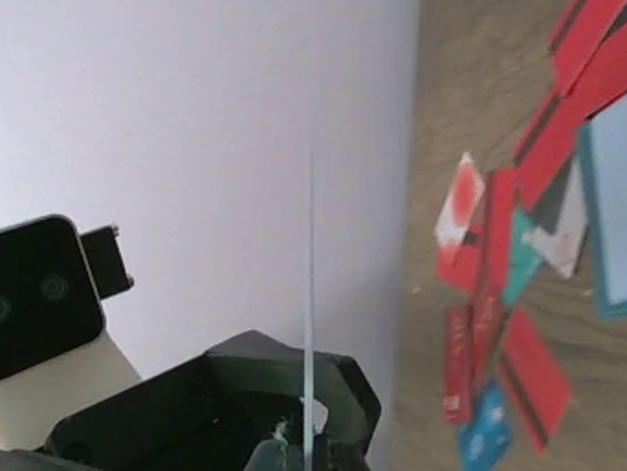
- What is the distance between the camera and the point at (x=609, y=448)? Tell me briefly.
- 14.5 in, roughly.
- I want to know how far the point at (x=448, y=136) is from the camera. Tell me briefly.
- It's 25.5 in away.
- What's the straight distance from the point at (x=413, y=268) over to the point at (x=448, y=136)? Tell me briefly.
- The distance is about 5.5 in.
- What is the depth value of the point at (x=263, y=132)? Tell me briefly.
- Its depth is about 31.2 in.
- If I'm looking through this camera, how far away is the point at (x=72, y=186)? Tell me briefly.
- Roughly 29.7 in from the viewpoint.
